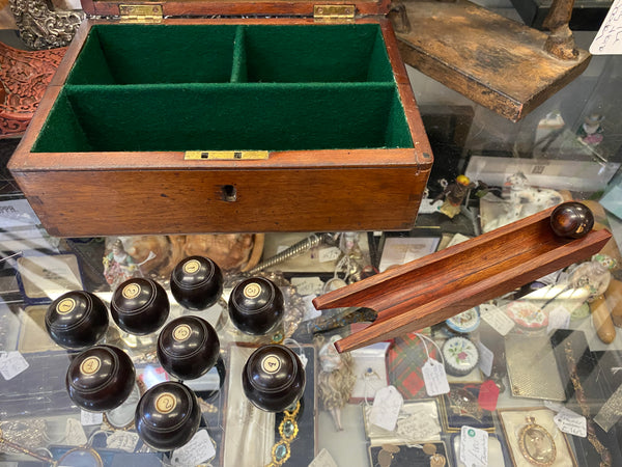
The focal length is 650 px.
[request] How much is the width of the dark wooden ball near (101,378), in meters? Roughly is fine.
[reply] 0.04 metres.
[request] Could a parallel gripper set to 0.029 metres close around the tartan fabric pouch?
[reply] No.
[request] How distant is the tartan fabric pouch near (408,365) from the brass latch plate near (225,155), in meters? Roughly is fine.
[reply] 0.20 metres.
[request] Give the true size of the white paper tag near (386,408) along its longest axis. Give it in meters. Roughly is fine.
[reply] 0.03 metres.
